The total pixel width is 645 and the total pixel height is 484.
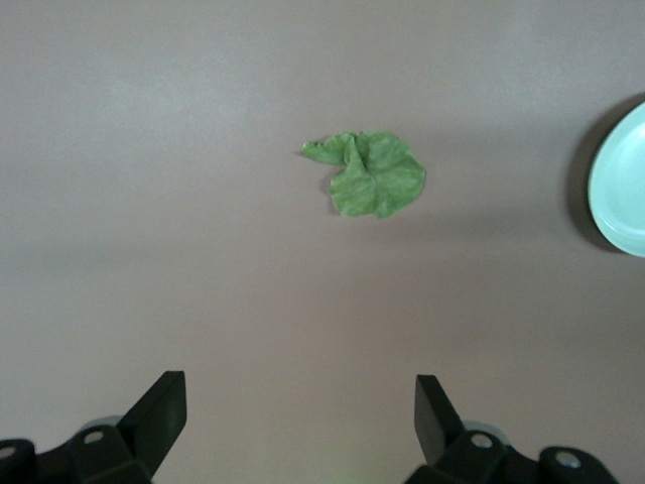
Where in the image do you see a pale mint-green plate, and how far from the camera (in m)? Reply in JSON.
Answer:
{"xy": [623, 183], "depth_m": 0.468}

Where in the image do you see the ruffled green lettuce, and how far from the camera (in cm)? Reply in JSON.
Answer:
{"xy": [370, 173], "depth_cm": 46.4}

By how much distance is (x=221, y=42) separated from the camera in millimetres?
432

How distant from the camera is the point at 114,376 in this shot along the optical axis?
565mm

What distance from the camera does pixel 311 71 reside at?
44.1 centimetres

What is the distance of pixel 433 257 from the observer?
50.7cm

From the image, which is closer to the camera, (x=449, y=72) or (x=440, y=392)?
(x=440, y=392)

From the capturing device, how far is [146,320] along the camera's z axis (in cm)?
53.7

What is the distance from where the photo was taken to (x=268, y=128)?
46.0 centimetres

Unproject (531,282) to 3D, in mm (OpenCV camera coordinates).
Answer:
(274, 48, 516)

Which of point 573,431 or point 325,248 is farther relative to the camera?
point 573,431

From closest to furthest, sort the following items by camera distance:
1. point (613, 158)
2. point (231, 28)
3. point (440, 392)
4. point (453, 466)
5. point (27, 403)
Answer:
point (453, 466), point (440, 392), point (231, 28), point (613, 158), point (27, 403)

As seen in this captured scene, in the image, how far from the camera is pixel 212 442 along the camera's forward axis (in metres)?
0.60

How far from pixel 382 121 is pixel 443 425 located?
1.303 ft

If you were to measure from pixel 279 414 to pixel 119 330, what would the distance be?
261mm

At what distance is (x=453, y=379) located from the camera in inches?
22.11

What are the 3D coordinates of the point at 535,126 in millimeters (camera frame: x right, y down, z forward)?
(247, -141, 456)

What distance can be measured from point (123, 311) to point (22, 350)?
0.548 feet

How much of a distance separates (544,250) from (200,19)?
49.8 cm
